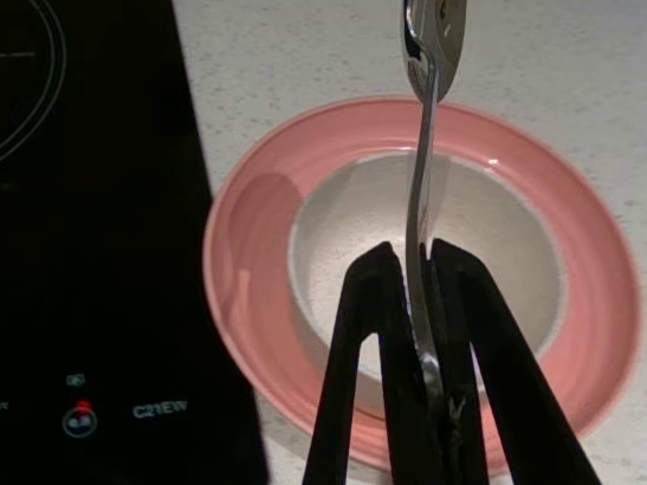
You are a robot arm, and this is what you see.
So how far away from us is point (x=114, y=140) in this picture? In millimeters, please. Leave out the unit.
387

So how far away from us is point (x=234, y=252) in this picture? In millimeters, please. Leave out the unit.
323

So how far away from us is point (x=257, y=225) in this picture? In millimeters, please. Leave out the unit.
335

